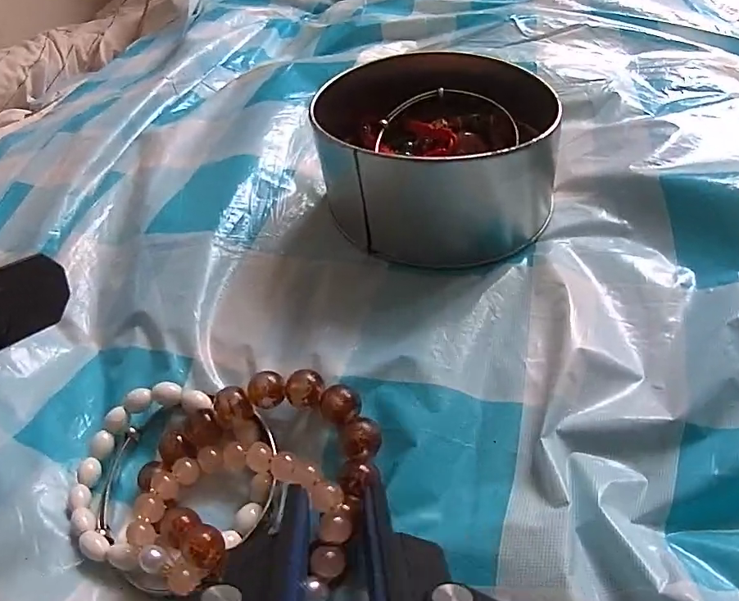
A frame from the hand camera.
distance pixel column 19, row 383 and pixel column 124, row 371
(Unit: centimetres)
4.7cm
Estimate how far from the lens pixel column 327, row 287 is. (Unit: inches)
Pixel column 327, row 287 sits about 7.3in away.
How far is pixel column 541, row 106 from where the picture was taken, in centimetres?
It's 18.9cm away.
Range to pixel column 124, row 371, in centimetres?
It's about 16.8cm away.
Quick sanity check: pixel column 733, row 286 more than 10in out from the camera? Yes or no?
No.
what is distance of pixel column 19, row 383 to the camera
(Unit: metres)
Its depth is about 0.160m.
